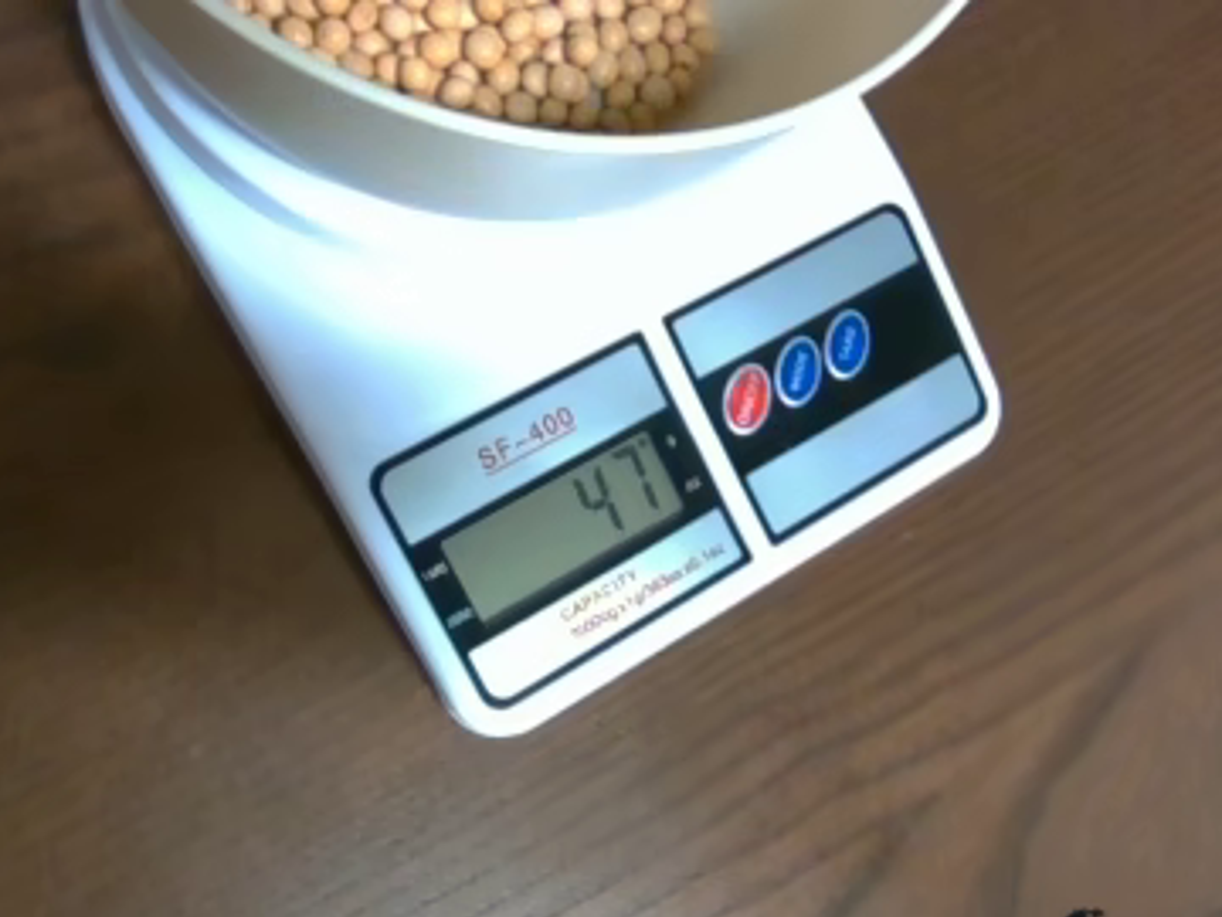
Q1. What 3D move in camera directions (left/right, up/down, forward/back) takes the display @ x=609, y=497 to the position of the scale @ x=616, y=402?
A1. 1 mm to the right; 20 mm up; 1 mm forward

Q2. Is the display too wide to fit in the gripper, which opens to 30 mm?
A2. no

